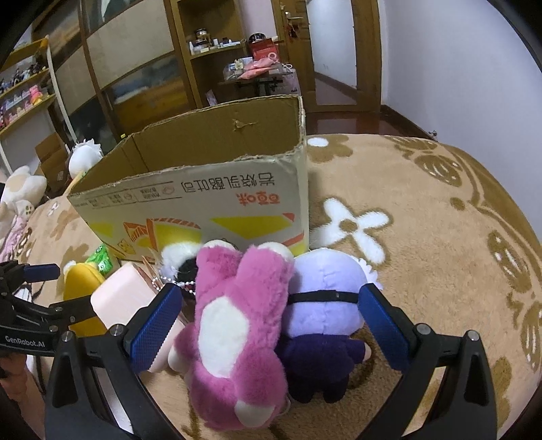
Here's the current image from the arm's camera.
Q1. Where in the image can you see a magenta bear?
A1. 234,325

Q2. Straight-line distance, the surface at 236,155 to the doorway at 338,51?
A2. ~1.833 m

Q3. Could you estimate how far the open cardboard box at 203,190 is from the camera?
A3. Somewhere near 0.118 m.

Q4. depth of the surface at 408,89 relative to the lilac plush at 325,305, how much more
A4. The gap is 1.009 m.

